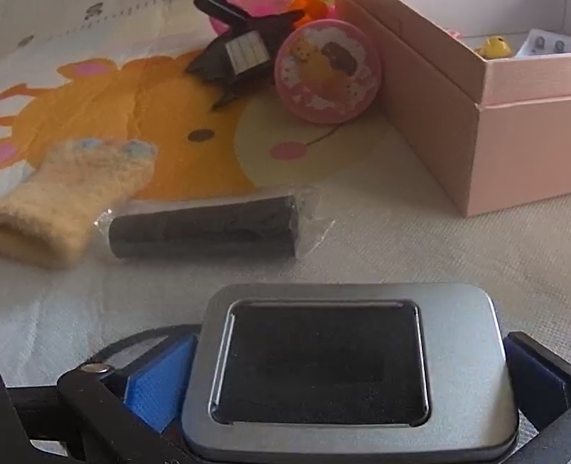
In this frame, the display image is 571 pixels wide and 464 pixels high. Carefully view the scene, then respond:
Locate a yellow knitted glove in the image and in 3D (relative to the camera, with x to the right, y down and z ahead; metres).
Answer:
(63, 205), at (-0.093, -0.010, 0.206)

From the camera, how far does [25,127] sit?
12.27 inches

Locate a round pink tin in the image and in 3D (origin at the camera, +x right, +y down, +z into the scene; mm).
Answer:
[328,71], at (21, -83, 265)

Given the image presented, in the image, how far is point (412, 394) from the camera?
0.109 metres

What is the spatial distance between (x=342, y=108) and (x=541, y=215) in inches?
4.67

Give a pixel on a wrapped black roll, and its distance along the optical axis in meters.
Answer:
(204, 229), 0.195 meters

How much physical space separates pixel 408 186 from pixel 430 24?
7.2 centimetres

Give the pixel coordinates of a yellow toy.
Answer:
(494, 48)

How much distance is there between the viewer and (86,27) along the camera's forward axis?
53.5cm

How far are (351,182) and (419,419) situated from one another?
14.8 centimetres

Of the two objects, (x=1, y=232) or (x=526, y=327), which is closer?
(x=526, y=327)

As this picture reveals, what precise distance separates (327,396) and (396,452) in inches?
0.83

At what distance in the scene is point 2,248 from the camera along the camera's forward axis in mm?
211

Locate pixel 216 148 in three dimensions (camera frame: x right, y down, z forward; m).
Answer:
(-0.037, -0.043, 0.273)

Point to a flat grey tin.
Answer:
(346, 372)

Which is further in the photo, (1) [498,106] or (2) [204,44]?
(2) [204,44]

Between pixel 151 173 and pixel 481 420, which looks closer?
pixel 481 420

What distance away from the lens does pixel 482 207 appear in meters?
0.206

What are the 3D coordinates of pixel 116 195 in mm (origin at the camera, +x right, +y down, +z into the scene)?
(-74, -15, 221)

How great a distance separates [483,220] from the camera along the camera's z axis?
20.7 cm

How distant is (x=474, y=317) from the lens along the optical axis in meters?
0.123

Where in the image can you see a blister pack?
(557, 43)

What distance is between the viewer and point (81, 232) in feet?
0.663
